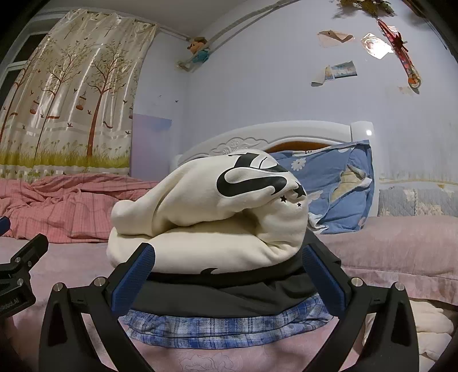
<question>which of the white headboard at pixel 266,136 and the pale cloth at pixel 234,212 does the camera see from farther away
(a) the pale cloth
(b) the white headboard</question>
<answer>(b) the white headboard</answer>
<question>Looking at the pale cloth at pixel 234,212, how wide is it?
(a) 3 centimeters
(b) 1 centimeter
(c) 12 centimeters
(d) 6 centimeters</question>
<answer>(c) 12 centimeters</answer>
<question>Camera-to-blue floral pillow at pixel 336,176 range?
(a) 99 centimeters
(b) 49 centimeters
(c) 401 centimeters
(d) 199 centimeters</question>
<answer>(b) 49 centimeters</answer>
